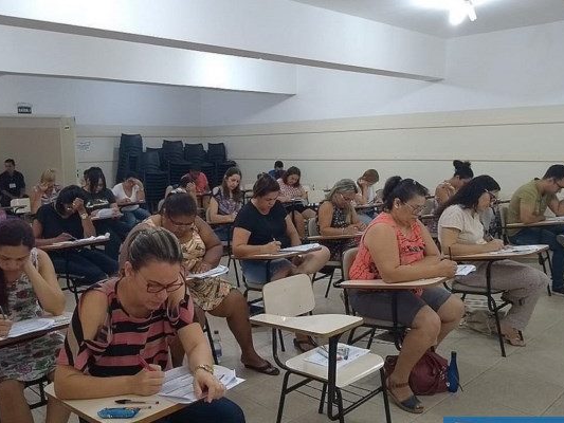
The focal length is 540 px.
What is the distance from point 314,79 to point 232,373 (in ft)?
29.2

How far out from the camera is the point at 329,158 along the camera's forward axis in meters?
9.94

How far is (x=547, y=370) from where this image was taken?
3.38 m

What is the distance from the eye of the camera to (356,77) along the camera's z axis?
940 centimetres

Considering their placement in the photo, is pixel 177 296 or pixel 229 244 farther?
pixel 229 244

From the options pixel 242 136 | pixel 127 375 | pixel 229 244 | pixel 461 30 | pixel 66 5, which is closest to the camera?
pixel 127 375

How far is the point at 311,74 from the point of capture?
33.2 ft

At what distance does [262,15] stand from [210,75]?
116 inches

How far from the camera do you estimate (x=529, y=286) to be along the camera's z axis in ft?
12.0

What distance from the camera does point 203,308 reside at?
315 centimetres

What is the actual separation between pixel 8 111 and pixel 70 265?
617 centimetres

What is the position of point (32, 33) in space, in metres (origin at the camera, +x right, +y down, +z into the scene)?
(-2.97, -2.12, 6.34)

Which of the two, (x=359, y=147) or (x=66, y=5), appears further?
(x=359, y=147)

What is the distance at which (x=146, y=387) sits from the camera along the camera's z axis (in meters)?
1.56

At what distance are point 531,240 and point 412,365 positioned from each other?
9.29 ft

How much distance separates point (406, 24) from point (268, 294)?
539cm

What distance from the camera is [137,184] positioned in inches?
310

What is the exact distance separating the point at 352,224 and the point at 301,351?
5.13 feet

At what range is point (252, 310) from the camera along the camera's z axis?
4.41 metres

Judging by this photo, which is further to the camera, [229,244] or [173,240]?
[229,244]

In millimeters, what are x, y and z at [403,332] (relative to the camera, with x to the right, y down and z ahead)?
(696, 694, 3087)

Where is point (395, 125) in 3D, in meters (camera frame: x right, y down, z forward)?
(1.86, -1.42, 8.86)

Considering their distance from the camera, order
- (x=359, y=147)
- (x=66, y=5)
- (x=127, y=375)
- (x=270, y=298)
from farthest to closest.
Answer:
(x=359, y=147), (x=66, y=5), (x=270, y=298), (x=127, y=375)
